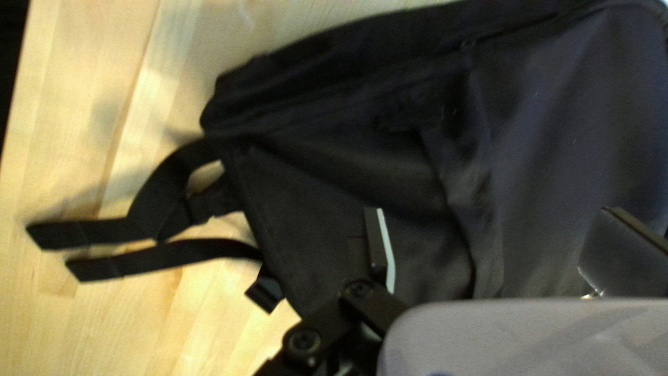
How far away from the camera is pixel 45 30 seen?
0.252 meters

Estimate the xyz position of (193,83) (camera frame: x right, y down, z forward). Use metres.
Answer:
(-0.111, -0.089, 0.293)

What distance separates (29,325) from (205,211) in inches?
7.82

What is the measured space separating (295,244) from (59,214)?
0.206m

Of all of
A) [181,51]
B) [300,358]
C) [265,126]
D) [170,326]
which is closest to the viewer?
[300,358]

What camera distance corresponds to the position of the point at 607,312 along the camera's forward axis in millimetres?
78

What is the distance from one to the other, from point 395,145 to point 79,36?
0.236 metres

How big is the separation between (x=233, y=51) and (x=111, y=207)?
171 millimetres

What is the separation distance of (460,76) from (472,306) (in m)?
0.210

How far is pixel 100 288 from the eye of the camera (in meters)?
0.348

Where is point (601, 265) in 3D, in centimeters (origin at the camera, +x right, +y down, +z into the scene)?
(10.2, 2.7, 13.9)

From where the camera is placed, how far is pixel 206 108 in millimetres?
252

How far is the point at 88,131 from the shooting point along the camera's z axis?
0.942 ft

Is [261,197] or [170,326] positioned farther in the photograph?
[170,326]

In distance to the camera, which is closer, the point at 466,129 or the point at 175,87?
the point at 466,129

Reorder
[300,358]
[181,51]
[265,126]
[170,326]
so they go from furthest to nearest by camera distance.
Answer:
[170,326] → [181,51] → [265,126] → [300,358]

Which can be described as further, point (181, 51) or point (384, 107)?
point (181, 51)

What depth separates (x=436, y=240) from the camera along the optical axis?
0.920ft

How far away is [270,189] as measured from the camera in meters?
0.260

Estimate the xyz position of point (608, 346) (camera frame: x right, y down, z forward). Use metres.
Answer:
(0.053, 0.029, 0.070)

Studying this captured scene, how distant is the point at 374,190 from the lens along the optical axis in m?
0.259

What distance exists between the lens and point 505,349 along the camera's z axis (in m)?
0.070

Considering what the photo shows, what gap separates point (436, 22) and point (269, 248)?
21.7cm
